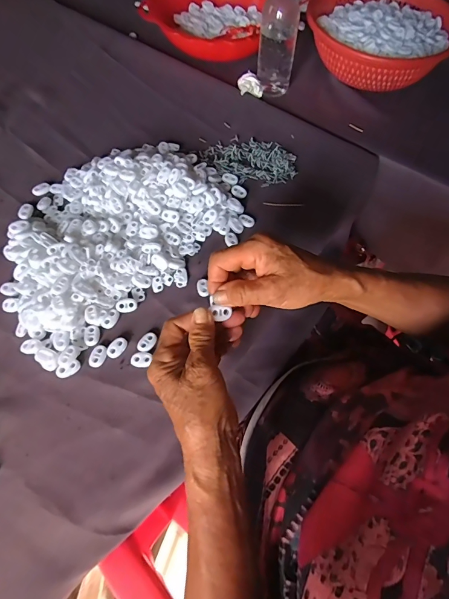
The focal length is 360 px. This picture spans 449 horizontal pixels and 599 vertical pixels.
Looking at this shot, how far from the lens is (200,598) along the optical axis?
265mm

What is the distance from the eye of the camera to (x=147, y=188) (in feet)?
1.53

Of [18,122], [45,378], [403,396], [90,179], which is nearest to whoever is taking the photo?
[403,396]

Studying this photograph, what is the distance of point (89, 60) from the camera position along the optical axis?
24.63 inches

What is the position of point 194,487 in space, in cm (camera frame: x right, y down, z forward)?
(-1.9, 13.3, 27.3)

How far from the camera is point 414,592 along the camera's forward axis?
18.9cm

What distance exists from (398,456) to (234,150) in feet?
1.46

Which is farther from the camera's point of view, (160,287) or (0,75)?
(0,75)

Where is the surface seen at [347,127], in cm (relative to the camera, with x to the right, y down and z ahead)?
(20.6, -28.7, 55.4)

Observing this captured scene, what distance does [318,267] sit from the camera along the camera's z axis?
0.30 meters

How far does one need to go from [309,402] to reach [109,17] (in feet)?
2.77

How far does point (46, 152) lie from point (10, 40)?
0.30 meters

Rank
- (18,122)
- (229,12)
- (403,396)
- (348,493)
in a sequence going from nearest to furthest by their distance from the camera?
(348,493) < (403,396) < (18,122) < (229,12)

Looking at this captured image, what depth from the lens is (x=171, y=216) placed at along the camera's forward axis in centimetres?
45.7

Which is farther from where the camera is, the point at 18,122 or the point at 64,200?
the point at 18,122

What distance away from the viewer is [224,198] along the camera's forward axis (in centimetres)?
46.7

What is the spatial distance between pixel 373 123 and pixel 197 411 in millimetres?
538

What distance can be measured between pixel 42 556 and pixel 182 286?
26.6 cm

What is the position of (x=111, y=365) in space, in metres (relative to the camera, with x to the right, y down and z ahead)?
(-0.115, 0.067, 0.396)

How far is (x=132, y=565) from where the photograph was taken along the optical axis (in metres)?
0.35

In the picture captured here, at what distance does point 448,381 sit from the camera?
10.28 inches

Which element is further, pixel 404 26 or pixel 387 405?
pixel 404 26

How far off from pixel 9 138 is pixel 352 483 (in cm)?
61.5
